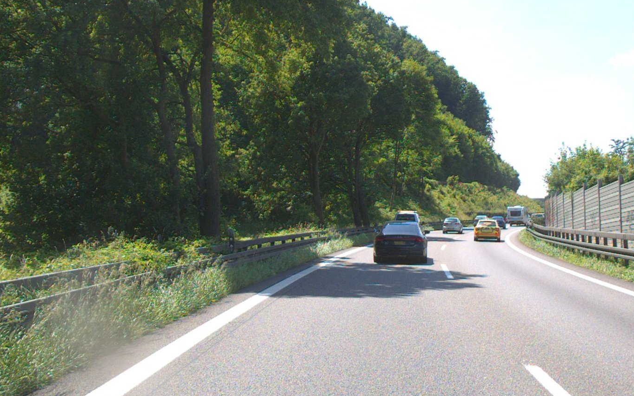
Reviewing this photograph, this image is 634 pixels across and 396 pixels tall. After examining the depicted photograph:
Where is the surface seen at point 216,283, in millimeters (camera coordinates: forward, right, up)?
(13984, -1846, -1512)

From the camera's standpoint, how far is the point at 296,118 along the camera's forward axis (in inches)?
1764

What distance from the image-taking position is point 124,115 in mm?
24962

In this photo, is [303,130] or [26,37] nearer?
[26,37]

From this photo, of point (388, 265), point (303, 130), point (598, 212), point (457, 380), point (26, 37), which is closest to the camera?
point (457, 380)

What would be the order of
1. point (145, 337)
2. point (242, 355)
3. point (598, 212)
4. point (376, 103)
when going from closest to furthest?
point (242, 355) → point (145, 337) → point (598, 212) → point (376, 103)

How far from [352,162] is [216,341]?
49.1 meters

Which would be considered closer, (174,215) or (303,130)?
(174,215)

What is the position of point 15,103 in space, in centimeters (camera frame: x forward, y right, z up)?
(2279, -882, 263)

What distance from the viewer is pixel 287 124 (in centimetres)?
4572

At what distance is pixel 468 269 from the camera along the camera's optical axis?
2308cm

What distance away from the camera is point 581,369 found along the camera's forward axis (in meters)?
7.71

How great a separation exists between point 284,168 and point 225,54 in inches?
644

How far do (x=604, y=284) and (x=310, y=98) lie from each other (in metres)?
28.4

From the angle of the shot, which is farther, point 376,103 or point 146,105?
point 376,103

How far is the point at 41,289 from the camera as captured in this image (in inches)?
335

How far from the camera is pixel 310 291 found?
51.1ft

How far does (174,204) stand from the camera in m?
22.2

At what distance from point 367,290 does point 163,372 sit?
853 cm

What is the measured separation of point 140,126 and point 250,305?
42.8ft

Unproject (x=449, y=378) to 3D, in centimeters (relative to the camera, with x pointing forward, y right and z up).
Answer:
(712, 127, -165)

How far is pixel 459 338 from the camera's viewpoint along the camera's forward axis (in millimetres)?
9657

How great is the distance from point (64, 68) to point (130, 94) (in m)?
3.59
